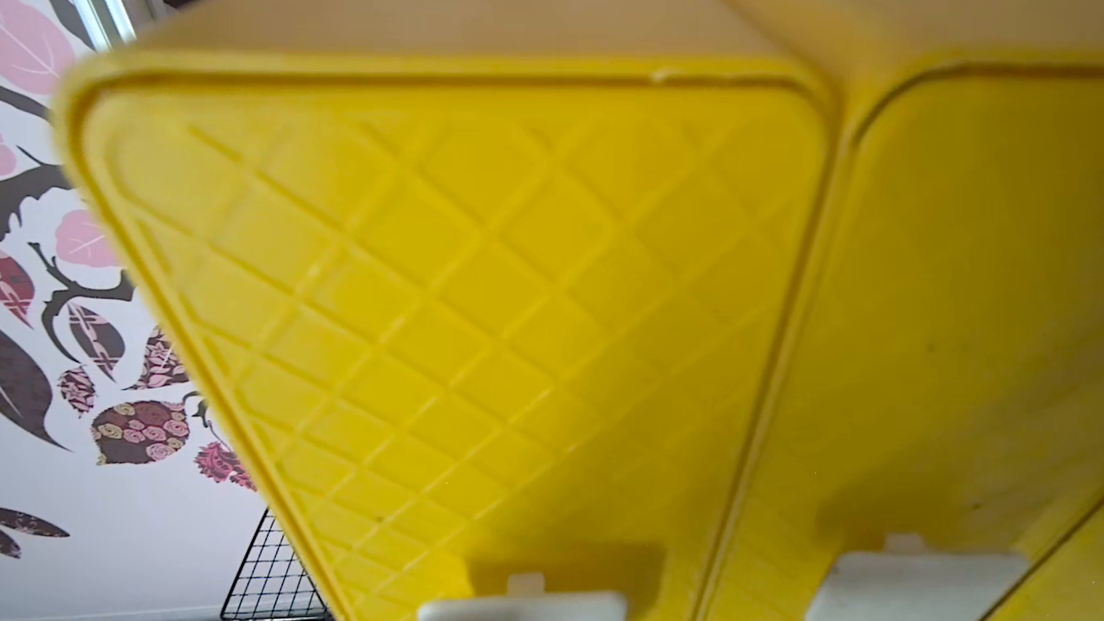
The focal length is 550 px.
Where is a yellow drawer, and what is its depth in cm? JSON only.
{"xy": [448, 173], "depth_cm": 5.4}
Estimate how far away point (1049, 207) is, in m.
0.062
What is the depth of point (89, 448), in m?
0.550
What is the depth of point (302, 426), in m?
0.076
